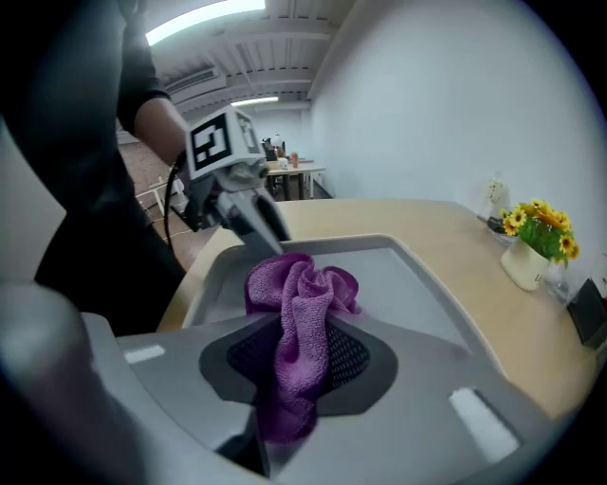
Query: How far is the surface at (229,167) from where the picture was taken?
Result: Roughly 14.1 centimeters
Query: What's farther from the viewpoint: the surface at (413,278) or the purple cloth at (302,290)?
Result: The surface at (413,278)
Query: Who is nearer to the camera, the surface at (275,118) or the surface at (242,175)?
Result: The surface at (242,175)
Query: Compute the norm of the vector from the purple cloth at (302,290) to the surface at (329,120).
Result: Roughly 308.0 centimeters
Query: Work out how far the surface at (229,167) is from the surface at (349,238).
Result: Roughly 18.0 centimeters
